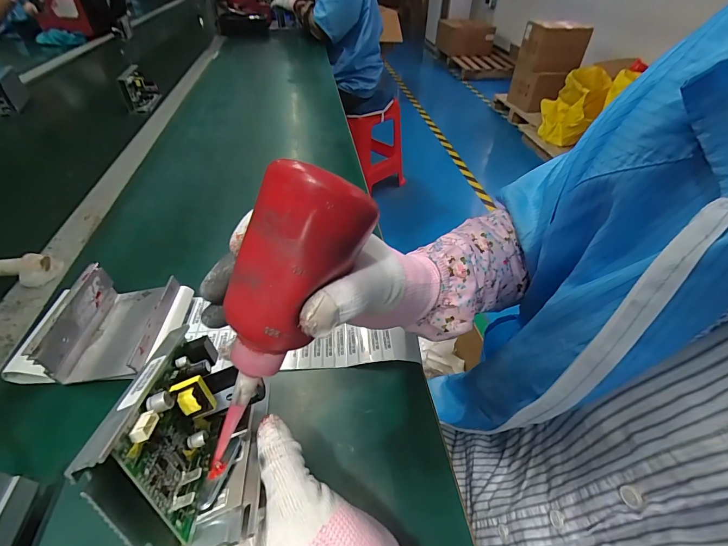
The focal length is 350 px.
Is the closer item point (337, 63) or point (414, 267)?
point (414, 267)

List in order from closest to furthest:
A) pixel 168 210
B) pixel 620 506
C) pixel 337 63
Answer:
pixel 620 506, pixel 168 210, pixel 337 63

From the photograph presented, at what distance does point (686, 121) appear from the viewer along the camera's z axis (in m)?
0.182

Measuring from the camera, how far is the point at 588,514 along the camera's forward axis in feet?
0.750

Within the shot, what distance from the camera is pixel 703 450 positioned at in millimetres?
166

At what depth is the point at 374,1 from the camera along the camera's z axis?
1492mm

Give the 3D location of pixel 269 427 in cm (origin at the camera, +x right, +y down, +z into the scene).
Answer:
(-6.0, 9.8, 22.4)

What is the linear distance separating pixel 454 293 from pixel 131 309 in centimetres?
33.8

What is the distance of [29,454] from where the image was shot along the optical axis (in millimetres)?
282

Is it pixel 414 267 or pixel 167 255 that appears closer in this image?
pixel 414 267

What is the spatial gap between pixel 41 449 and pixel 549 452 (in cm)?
40.8

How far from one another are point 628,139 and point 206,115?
2.882 ft

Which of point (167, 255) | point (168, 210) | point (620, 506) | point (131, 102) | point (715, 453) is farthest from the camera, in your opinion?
point (131, 102)

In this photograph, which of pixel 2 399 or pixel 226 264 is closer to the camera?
pixel 226 264

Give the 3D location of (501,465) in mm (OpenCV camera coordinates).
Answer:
(133, 186, 342)

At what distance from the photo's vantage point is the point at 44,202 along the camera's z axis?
95.5 centimetres

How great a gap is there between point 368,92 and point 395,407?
5.749ft

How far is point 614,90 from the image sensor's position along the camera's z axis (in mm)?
1868

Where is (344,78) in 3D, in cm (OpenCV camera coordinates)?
(-9.3, -90.8, 164.7)

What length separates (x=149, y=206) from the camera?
0.540 meters

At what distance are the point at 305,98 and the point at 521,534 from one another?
1.151 m

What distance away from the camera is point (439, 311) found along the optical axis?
0.969 ft

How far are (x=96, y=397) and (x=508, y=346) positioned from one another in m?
0.373
